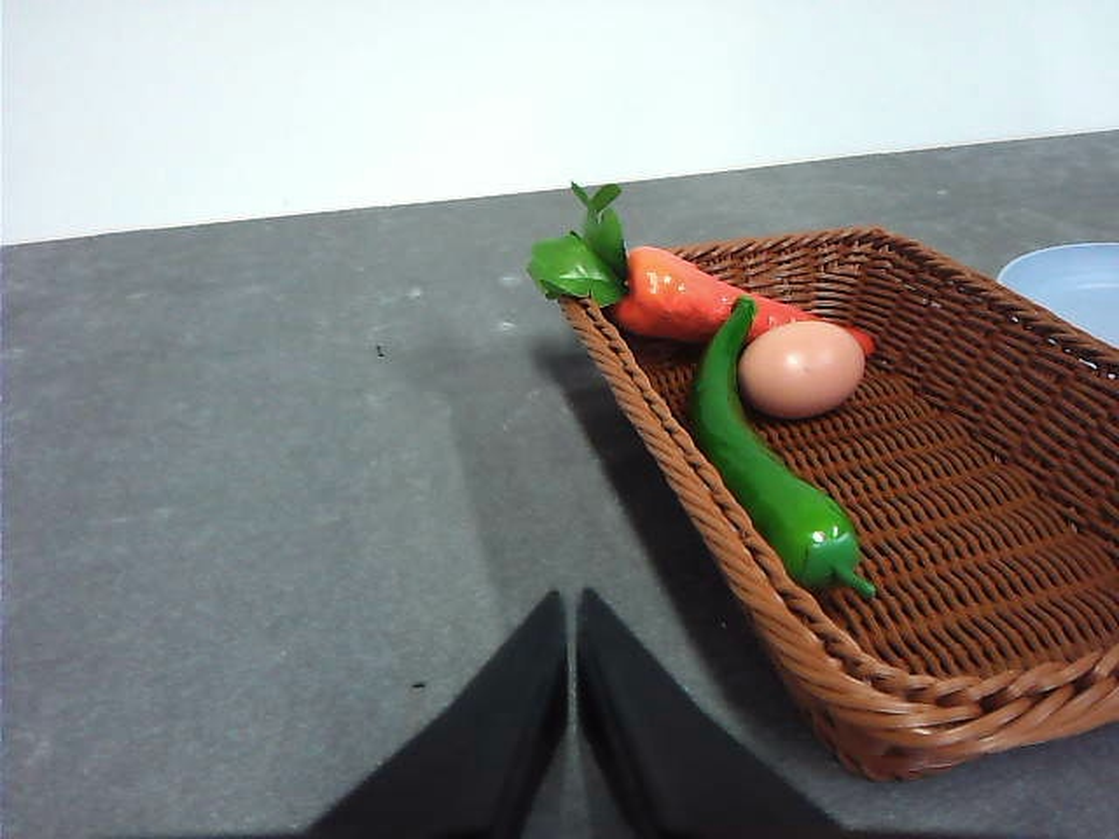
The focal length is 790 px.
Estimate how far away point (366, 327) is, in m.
0.509
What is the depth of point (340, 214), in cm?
70.8
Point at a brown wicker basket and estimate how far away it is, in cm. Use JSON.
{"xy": [979, 526], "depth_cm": 31.1}
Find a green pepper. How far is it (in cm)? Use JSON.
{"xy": [761, 462], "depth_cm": 29.3}
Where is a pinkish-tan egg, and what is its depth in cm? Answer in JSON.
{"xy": [803, 367], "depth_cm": 35.2}
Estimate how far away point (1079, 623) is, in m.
0.269
